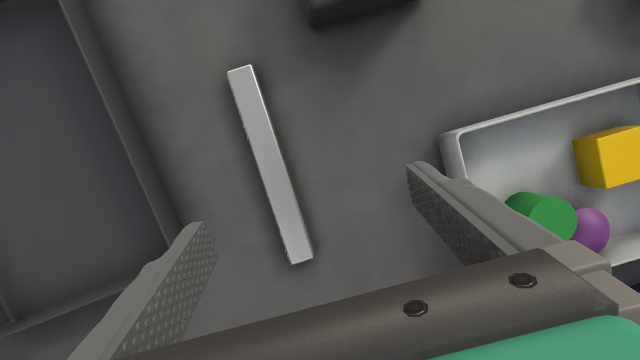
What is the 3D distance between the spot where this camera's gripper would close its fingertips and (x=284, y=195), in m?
0.18

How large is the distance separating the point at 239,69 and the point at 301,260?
0.21m

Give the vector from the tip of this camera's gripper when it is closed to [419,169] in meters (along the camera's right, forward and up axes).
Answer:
(0.054, -0.019, 0.023)

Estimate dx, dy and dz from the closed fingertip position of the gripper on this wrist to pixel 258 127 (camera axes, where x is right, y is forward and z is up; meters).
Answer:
(-0.059, 0.174, 0.073)

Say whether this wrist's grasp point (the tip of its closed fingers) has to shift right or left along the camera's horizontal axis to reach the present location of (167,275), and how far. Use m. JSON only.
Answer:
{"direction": "left", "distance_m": 0.054}

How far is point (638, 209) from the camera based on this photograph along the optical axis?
400mm

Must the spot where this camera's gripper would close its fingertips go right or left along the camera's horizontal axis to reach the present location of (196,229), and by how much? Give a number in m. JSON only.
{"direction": "left", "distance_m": 0.056}

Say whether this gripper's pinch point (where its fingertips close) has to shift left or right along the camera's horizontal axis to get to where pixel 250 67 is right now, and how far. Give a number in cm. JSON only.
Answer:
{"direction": "left", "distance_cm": 6.6}

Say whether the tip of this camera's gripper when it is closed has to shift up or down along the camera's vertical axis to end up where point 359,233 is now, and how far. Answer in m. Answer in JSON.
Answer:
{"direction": "down", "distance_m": 0.044}

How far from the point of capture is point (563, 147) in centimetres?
39.0

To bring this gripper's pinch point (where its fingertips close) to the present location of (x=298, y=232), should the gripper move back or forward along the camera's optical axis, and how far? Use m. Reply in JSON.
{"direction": "forward", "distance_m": 0.186}

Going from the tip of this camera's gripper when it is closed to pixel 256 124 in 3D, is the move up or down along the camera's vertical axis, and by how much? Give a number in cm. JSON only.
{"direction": "up", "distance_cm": 7.6}

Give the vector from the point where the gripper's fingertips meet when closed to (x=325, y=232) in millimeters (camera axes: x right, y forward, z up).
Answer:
(12, 206, -42)

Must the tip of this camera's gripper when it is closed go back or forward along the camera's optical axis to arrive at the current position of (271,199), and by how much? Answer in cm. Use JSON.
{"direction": "forward", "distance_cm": 18.2}

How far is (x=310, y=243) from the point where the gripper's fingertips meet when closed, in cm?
19.6

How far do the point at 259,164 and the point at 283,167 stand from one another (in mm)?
26

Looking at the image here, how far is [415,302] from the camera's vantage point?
6.6cm

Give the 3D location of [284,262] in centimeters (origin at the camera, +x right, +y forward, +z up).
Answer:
(-4.1, 39.2, -9.5)

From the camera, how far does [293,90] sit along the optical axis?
37.5 cm

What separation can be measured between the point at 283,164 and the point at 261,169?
0.078 feet
